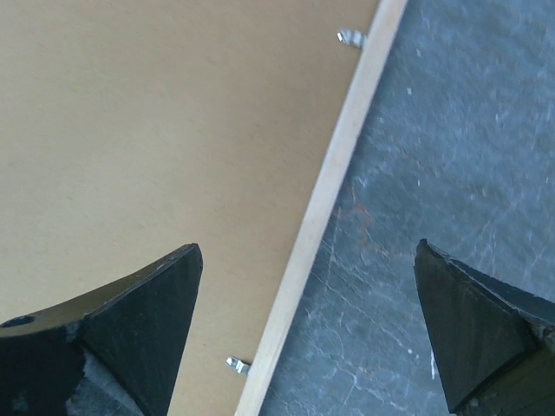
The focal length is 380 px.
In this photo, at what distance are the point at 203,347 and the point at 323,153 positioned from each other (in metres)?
0.156

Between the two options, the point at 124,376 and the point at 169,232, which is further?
the point at 169,232

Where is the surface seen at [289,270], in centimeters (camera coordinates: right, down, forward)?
(0.8, 4.2, 24.9)

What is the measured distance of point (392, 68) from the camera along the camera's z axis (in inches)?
9.75

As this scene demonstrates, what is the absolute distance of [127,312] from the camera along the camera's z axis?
93mm

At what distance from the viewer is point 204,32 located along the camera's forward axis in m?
0.243

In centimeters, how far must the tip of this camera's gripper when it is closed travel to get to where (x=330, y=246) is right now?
11.6

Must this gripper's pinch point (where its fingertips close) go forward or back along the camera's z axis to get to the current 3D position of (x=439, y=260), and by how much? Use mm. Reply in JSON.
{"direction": "back", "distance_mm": 32}

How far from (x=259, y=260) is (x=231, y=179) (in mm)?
57

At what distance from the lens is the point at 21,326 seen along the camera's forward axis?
7.4 cm

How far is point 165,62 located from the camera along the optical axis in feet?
0.806

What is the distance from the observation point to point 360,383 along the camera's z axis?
26.8 centimetres

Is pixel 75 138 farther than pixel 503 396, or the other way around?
pixel 75 138

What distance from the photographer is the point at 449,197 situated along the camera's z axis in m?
0.253

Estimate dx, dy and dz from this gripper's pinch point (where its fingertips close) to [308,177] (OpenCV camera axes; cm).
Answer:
(0.9, -3.8, 9.9)

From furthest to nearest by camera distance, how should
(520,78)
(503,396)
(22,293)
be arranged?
(22,293) > (520,78) > (503,396)

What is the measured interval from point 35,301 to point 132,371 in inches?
8.28

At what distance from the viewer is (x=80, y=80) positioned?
24.9 centimetres

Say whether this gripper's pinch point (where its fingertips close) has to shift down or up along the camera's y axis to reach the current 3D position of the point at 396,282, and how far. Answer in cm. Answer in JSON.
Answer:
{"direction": "down", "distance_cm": 3.6}

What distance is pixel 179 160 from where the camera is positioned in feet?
0.822

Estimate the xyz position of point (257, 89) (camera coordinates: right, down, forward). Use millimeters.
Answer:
(-12, -77, 245)

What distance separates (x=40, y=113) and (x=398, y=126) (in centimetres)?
23.4

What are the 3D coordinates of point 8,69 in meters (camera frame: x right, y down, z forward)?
(-0.169, -0.087, 0.251)

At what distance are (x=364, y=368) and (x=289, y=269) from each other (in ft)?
0.313

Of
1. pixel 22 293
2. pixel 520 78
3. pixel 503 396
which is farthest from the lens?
pixel 22 293

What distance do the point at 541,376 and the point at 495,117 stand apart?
0.754ft

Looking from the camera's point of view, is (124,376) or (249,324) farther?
(249,324)
